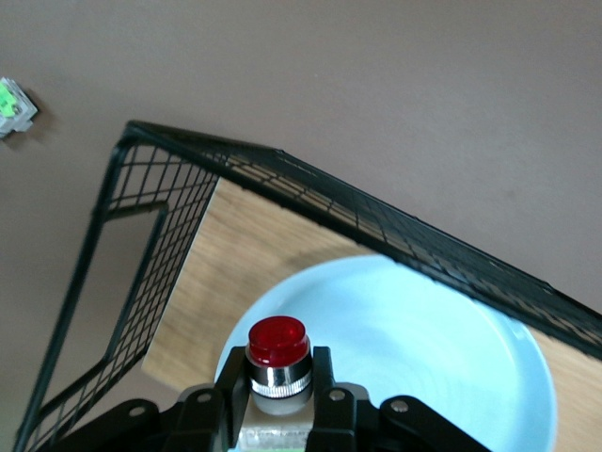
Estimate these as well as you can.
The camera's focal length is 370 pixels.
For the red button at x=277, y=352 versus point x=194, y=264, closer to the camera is the red button at x=277, y=352.
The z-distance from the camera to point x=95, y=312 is 414 millimetres.
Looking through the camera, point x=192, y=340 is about 225 millimetres away.
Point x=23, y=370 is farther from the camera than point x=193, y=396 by 324 millimetres.
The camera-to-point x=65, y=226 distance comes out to 399 millimetres.
